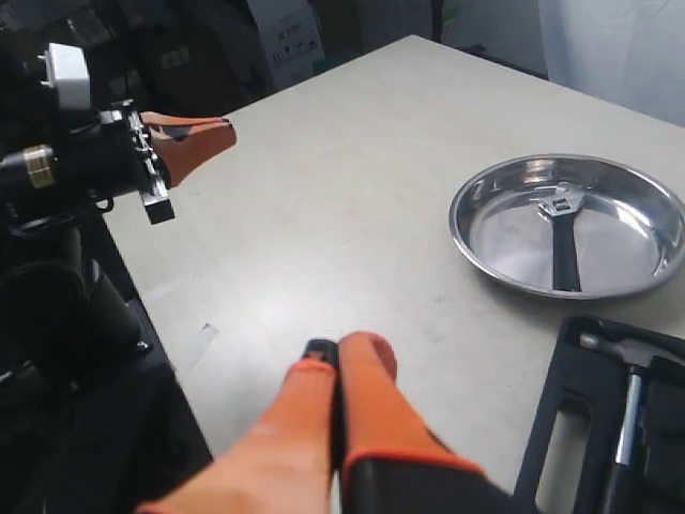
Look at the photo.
[request] Which of the bowl at (503, 229) and the spot at pixel (133, 46) is the camera farther from? Answer in a sentence.
[reply] Comparing how far the bowl at (503, 229) and the spot at pixel (133, 46) are from the camera, the farther is the spot at pixel (133, 46).
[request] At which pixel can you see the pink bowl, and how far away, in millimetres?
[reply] I don't see the pink bowl anywhere in the frame.
[request] The spot at pixel (401, 161) — depth? Answer in a sentence.
[reply] The distance from the camera to the spot at pixel (401, 161) is 770 mm.
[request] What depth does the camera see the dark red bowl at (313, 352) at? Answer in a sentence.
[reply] I can't answer that: there isn't a dark red bowl in the photo.
